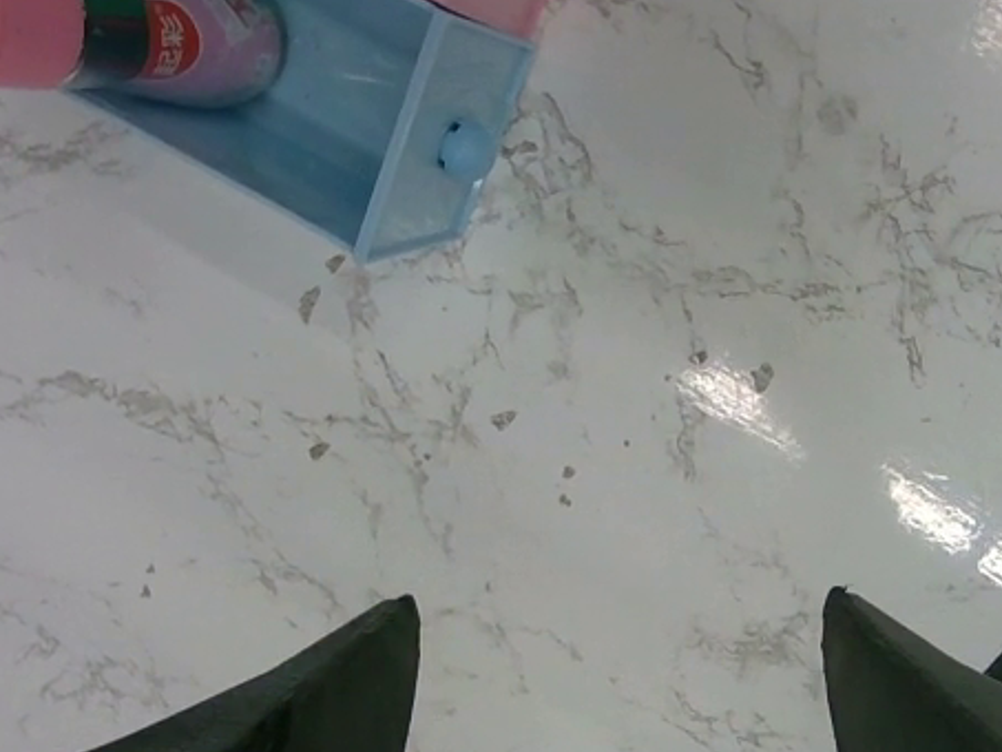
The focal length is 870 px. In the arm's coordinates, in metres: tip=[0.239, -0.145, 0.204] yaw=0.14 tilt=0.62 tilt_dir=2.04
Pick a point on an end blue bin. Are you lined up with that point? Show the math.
End blue bin: at (357, 133)
Spot straight below the gripper: (739, 402)
Gap right in the image ≈ -0.144 m
Gap up in the image ≈ 0.098 m
Image right, in the arm's axes = (cos(yaw), sin(yaw)) = (cos(0.14), sin(0.14)) = (0.990, 0.140)
Image up, in the arm's axes = (-sin(yaw), cos(yaw)) = (-0.140, 0.990)
Move = gap right × image right + gap up × image up = -0.144 × (0.990, 0.140) + 0.098 × (-0.140, 0.990) = (-0.156, 0.077) m
New position = tip + move = (0.239, -0.145) + (-0.156, 0.077) = (0.083, -0.068) m
Length of the move = √((-0.156)² + 0.077²) = 0.174 m
Lined up (within 0.02 m)? 0.174 ≥ 0.02, so no
